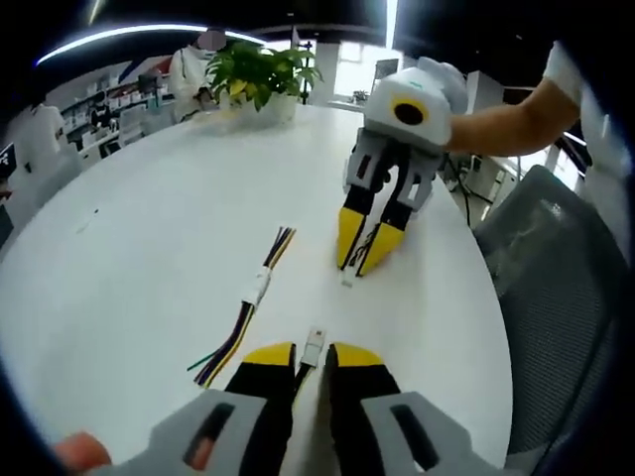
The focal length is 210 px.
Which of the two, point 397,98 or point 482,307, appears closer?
point 397,98

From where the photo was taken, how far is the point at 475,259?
214 mm

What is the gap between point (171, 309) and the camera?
0.13 m

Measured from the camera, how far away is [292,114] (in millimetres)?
594

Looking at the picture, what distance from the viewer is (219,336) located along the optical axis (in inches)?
4.81

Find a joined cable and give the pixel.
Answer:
(255, 290)

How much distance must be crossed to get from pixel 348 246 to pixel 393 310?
0.211 feet

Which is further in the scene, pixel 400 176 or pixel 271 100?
pixel 271 100

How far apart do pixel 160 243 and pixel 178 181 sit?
15.8cm

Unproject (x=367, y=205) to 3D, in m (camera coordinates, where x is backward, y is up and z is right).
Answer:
(-0.170, 0.034, 0.043)

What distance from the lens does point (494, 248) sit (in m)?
0.23

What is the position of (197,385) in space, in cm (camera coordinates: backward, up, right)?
(-9.4, -8.7, -7.4)

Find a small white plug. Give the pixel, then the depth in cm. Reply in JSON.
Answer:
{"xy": [316, 347], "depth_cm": 12.3}

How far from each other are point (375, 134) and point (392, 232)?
94 mm

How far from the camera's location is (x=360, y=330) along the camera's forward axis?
13.9 cm

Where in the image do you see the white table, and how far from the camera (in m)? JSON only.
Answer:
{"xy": [149, 248], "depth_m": 0.170}

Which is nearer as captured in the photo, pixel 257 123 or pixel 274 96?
pixel 274 96

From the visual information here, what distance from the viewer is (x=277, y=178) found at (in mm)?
305

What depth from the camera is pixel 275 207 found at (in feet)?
0.79

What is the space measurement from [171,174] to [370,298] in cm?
38.8
